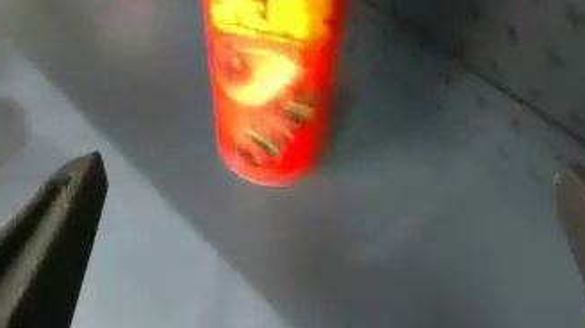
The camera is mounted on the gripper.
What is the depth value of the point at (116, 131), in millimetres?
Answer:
The camera is 380 mm from the point at (116, 131).
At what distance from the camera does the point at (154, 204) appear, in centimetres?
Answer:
The point at (154, 204) sits about 34.8 cm away.
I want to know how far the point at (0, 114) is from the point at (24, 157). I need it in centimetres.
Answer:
My estimate is 4.1 cm.
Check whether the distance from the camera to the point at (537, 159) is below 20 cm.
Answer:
No
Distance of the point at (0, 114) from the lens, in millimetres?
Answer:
It's 381 mm away.
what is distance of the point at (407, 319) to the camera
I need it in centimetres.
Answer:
That's 31.4 cm.
